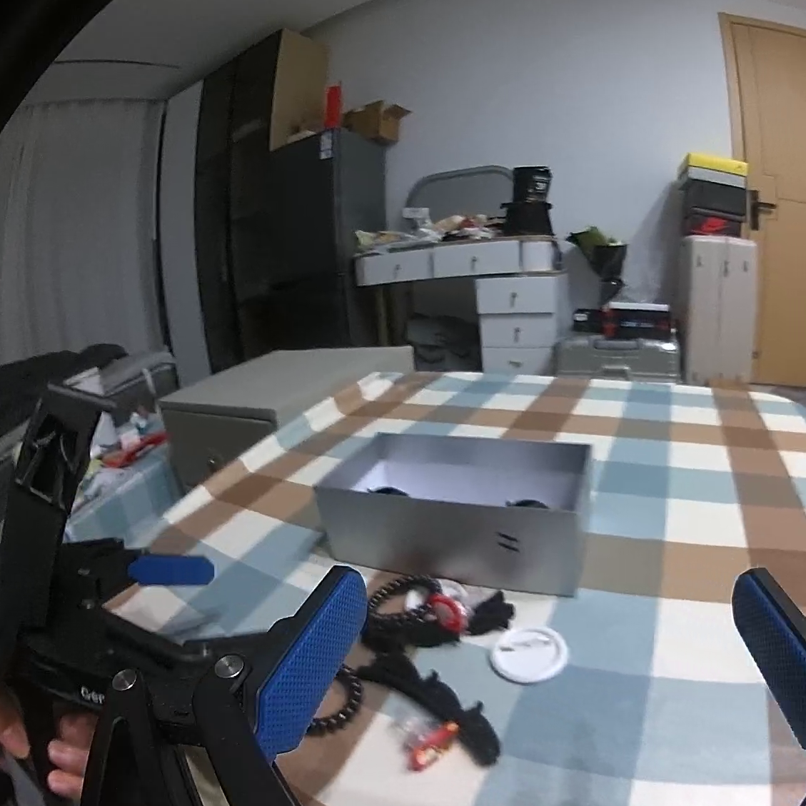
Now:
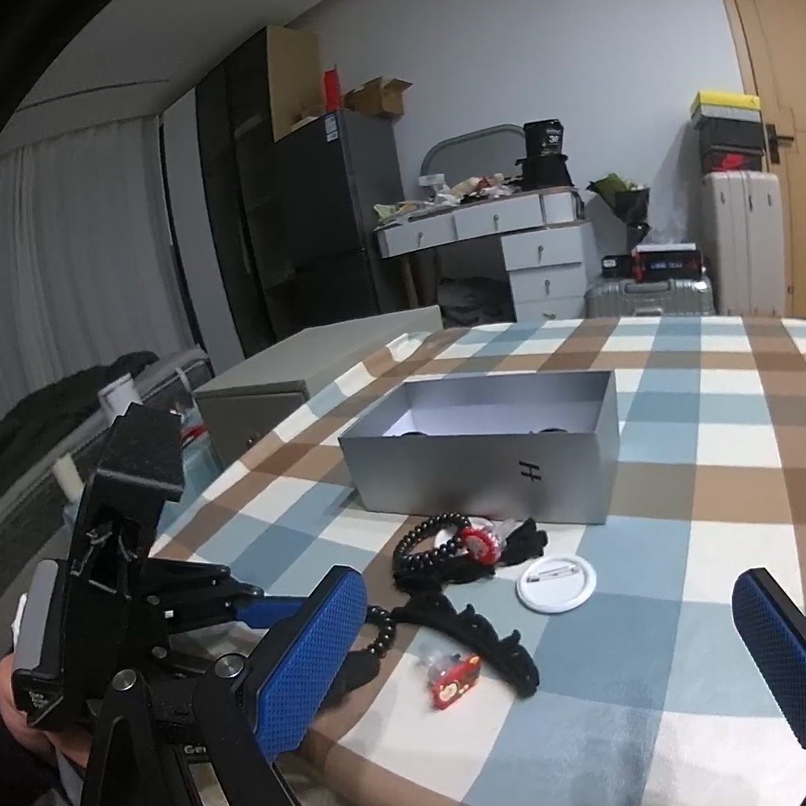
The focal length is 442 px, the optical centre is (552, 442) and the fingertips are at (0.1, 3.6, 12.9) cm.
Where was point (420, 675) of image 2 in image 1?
[395, 736]
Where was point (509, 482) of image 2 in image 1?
[484, 548]
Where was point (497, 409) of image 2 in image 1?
[472, 471]
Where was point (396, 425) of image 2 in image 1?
[369, 476]
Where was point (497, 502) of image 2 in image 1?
[469, 565]
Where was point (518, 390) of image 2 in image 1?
[494, 454]
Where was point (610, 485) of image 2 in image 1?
[581, 558]
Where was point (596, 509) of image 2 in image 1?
[568, 581]
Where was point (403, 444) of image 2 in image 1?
[377, 500]
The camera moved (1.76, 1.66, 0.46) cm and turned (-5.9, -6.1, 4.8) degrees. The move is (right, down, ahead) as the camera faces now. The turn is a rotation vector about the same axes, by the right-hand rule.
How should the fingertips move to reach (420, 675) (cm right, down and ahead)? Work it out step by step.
Match in image 1: (395, 736)
Lens distortion: too large to triangulate
Depth ~ 18.4 cm
Right of the camera ~ -6.3 cm
Down from the camera ~ 11.2 cm
Offset = (right, down, depth) - fingertips = (-6.3, 11.2, 18.4) - (0.1, 3.6, 12.9) = (-6.4, 7.6, 5.5) cm
Would closing now pinch that exact spot? no
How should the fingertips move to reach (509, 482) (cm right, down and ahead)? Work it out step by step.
Match in image 1: (484, 548)
Lens distortion: small
With the camera's turn undone = (484, 548) rotated by (5.9, 6.1, -4.8) degrees = (539, 503)
Disparity in x = 539 - 509 = 30 px
Pixels from centre = 539 - 552 = -13 px
Depth = (focal length * move right - pixels from centre * move ahead) / disparity = (442 * 1.76 - (-13) * 0.46) / 30 = (777.92 - (-5.98)) / 30 = 783.9 / 30 = 26.1 cm
Right of the camera = (x - centre x) * depth / focal length = (509 - 552) * 26.1 / 442 = -2.5 cm
Down from the camera = (y - centre y) * depth / focal length = (482 - 442) * 26.1 / 442 = 2.4 cm
Offset = (right, down, depth) - fingertips = (-2.5, 2.4, 26.1) - (0.1, 3.6, 12.9) = (-2.6, -1.2, 13.2) cm
Would closing now pinch that exact spot? no
